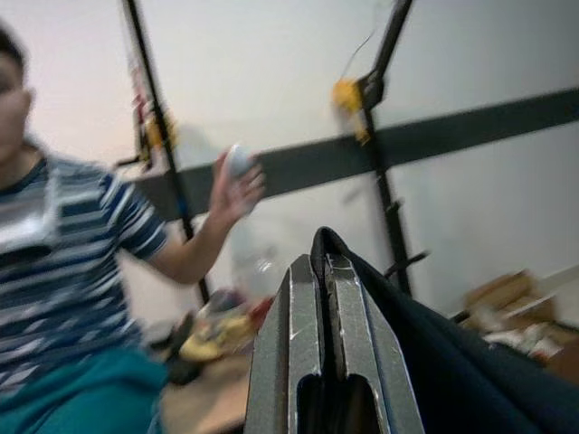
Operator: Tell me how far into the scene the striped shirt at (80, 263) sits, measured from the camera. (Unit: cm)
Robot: 73.4 cm or so.
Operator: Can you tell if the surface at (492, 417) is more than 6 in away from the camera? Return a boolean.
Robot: False
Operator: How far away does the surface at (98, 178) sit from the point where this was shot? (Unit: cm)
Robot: Around 78.8 cm.
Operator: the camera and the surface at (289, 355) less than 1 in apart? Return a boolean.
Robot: False
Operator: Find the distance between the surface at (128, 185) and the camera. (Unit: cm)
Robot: Depth: 84.0 cm.
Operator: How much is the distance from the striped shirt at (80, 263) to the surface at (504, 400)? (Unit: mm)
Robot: Estimated: 802 mm.
